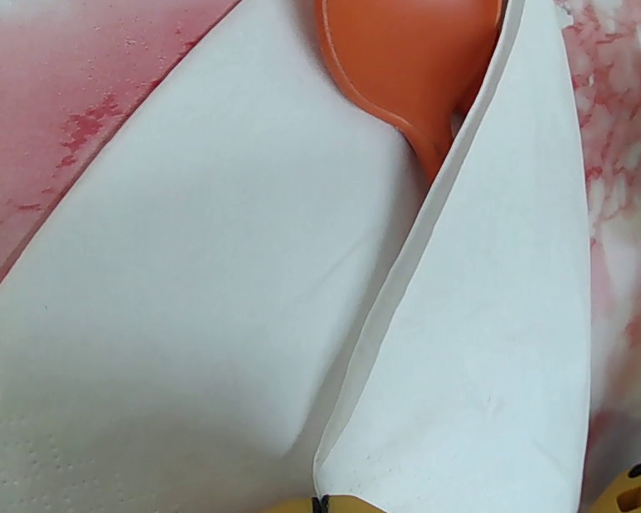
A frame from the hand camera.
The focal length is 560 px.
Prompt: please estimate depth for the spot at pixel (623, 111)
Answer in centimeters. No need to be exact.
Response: approximately 16 centimeters

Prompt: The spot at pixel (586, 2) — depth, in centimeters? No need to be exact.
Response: approximately 15 centimeters

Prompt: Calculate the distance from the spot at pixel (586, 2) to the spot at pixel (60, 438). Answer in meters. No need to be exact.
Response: approximately 0.18 meters

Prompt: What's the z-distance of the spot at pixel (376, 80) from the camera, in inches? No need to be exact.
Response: approximately 4 inches

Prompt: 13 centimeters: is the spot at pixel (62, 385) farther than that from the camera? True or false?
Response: false

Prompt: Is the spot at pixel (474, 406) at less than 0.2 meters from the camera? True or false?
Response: true

